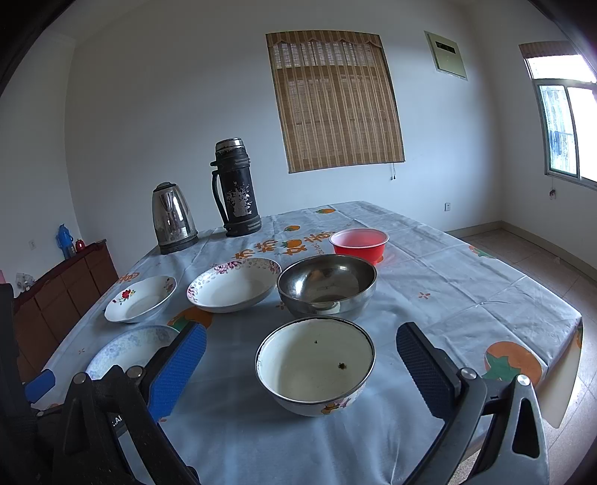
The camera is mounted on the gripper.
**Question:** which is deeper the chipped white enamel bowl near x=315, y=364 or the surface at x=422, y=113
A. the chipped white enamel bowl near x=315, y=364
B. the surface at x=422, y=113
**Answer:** B

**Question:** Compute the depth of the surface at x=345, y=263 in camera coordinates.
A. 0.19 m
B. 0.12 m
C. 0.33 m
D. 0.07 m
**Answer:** C

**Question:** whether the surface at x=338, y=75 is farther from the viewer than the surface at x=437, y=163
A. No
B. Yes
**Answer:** A

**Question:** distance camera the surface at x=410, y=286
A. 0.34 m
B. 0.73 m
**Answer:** A

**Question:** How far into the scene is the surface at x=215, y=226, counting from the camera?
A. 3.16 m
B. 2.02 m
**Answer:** B

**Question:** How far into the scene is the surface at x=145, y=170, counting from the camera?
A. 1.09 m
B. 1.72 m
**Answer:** B

